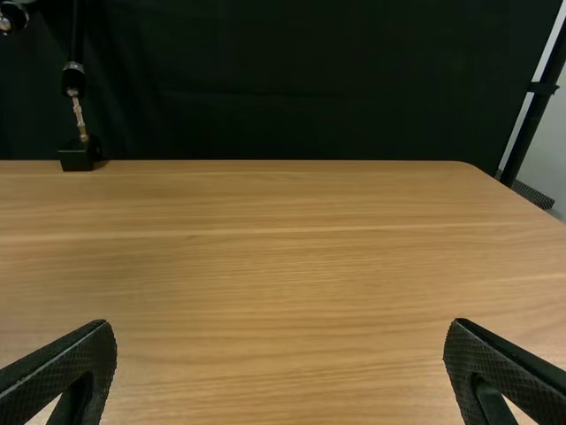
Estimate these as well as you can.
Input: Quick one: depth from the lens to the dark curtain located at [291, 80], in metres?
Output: Close to 0.664 metres.
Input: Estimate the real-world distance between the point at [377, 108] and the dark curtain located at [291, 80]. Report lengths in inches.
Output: I'd say 7.5 inches.
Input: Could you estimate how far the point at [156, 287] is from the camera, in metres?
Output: Estimated at 0.329 metres.
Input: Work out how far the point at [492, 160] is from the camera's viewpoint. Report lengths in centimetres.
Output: Depth: 80.4 centimetres.
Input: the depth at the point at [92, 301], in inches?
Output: The camera is 12.2 inches from the point at [92, 301].
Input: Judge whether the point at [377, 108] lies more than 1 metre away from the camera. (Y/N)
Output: N
